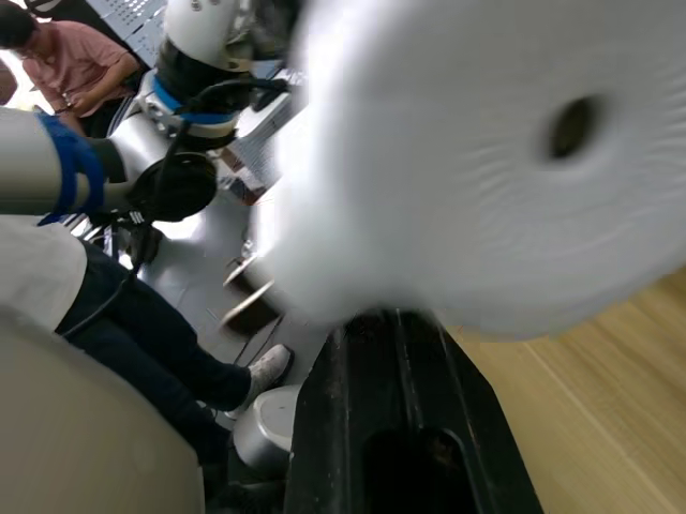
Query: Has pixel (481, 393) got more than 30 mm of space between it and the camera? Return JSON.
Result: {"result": true}
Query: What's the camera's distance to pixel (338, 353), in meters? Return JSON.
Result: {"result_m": 0.068}
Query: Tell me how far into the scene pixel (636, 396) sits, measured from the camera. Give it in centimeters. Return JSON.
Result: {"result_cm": 29.0}
